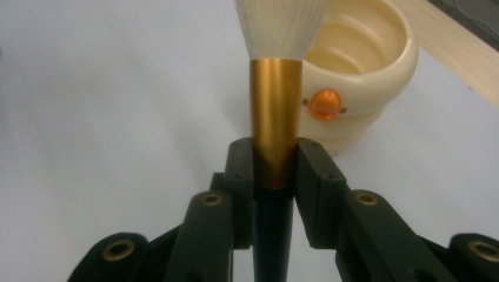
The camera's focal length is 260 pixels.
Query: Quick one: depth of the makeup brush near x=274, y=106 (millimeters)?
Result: 76
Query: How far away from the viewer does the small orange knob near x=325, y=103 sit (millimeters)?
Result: 144
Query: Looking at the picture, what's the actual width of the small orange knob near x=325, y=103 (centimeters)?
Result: 1.8
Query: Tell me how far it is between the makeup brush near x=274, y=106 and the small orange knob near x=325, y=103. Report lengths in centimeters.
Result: 7.8
